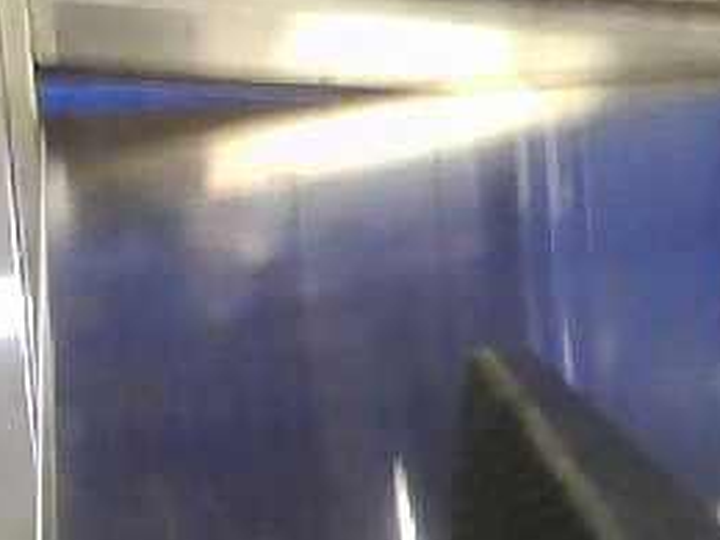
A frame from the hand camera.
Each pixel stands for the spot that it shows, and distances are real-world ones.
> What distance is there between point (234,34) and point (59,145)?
~0.107 metres
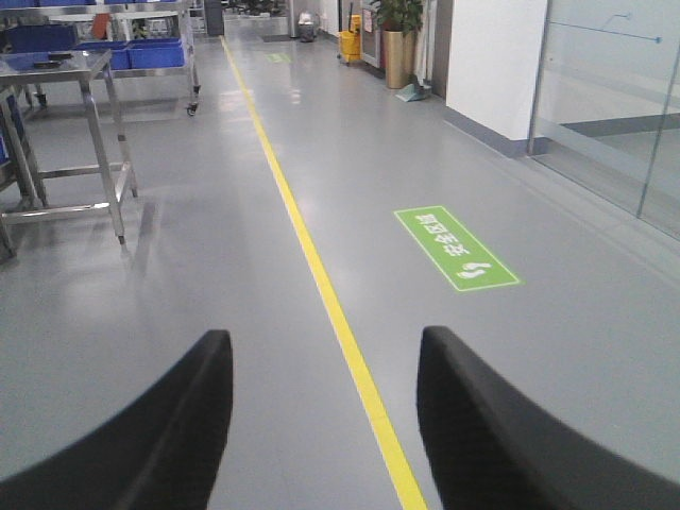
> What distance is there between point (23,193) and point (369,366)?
~2.086 metres
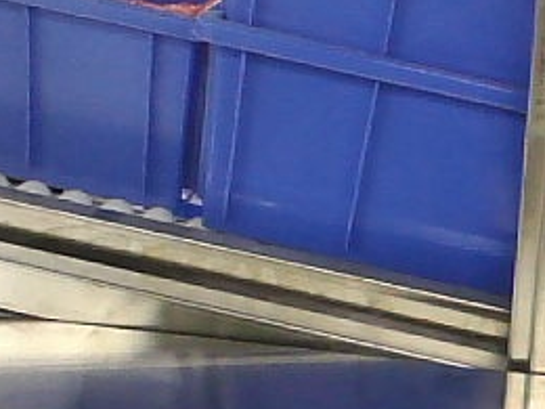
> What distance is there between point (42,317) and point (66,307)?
~0.023 metres
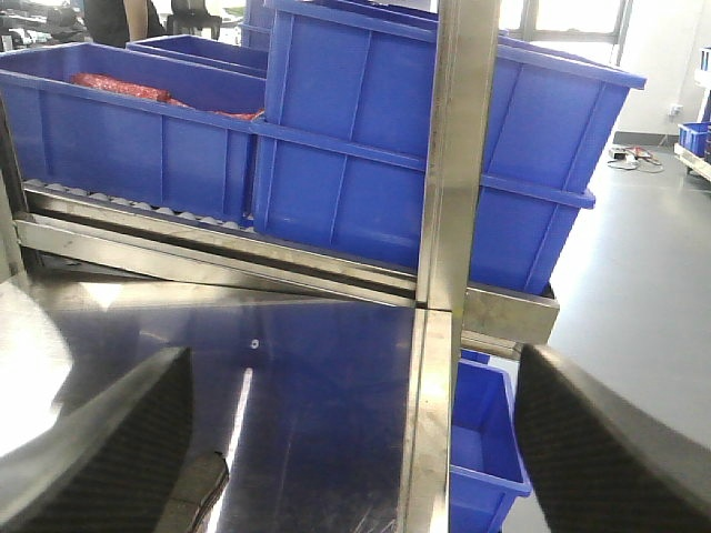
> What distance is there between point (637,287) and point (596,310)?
~0.312 metres
